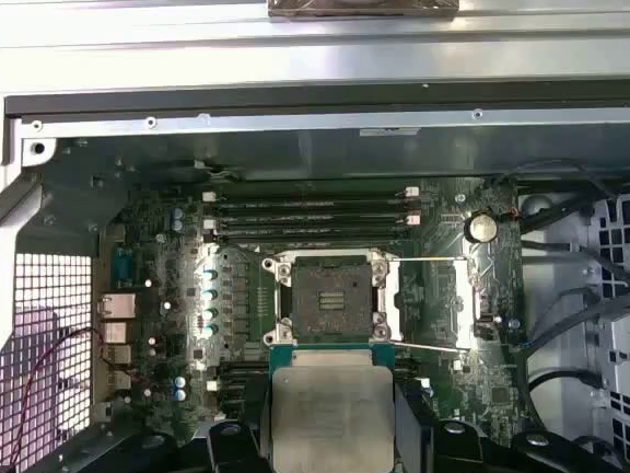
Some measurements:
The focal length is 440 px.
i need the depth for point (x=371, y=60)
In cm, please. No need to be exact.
36cm
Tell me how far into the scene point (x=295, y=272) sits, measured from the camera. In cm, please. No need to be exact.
32cm
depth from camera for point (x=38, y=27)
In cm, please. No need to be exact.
36cm
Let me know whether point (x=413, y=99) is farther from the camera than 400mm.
No
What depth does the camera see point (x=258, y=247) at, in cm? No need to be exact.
33cm
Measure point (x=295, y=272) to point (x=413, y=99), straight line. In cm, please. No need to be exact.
17cm
